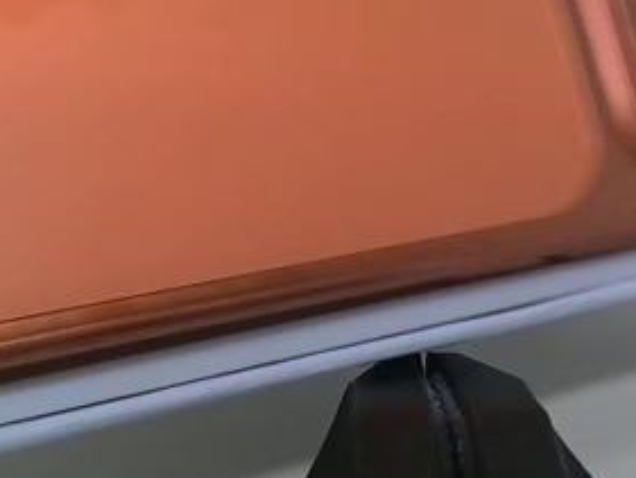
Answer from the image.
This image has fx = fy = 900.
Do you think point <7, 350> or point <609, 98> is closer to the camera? point <7, 350>
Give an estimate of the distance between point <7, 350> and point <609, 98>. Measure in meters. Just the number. 0.072
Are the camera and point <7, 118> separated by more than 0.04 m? Yes
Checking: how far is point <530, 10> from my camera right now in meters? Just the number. 0.106
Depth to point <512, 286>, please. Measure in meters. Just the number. 0.099
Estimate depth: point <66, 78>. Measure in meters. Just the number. 0.089
